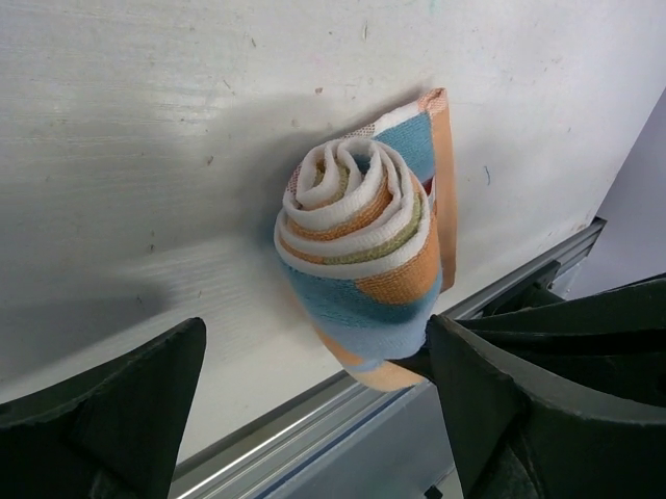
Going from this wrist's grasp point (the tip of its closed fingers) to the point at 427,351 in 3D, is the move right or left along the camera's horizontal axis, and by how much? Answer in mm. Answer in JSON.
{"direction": "right", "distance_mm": 49}

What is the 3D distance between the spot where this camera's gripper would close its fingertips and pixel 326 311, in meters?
0.010

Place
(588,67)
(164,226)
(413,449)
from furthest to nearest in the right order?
1. (413,449)
2. (588,67)
3. (164,226)

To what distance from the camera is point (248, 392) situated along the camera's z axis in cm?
22.1

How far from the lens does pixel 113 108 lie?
11.0 cm

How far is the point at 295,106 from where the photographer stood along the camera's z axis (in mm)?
150

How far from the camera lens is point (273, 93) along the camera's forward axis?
0.463ft

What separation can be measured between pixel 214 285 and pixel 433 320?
0.289 feet

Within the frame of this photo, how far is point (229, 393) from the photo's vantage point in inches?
8.24

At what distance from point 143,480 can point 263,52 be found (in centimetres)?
12.8

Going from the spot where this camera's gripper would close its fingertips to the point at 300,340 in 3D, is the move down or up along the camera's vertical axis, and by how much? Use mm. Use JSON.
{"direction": "down", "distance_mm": 25}

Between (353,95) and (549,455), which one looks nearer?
(549,455)

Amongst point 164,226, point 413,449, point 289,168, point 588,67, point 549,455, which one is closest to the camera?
point 549,455

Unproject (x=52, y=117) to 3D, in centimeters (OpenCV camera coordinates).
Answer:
(-7.3, -3.4, 10.1)

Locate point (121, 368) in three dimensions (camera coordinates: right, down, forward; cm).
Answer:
(-5.1, 2.7, 9.4)

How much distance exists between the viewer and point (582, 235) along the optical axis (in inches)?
24.75

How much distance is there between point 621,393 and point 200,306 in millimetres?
169

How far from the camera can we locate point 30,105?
97 millimetres

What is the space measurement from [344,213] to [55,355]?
0.107 m

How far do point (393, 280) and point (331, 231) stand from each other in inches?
1.09

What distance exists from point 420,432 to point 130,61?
0.517 m

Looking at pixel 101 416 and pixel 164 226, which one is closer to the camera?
pixel 101 416

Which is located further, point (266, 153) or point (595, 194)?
point (595, 194)

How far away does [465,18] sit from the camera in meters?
0.191

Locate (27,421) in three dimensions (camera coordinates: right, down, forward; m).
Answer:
(-0.049, 0.026, 0.063)

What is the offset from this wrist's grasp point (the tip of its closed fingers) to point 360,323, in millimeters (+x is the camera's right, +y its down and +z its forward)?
(16, 3, 10)

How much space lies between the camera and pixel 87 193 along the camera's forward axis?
116 millimetres
